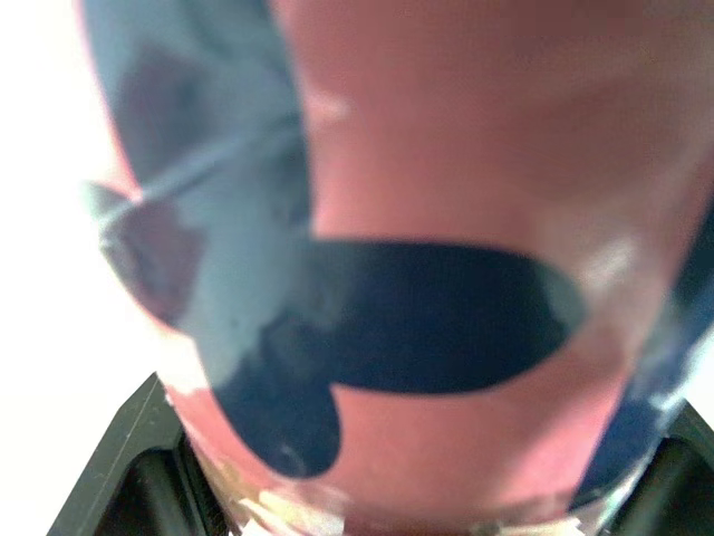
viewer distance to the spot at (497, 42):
4.0 cm.
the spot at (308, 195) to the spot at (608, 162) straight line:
3.1 cm.
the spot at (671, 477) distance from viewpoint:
6.1 cm.
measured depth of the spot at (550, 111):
4.2 cm.
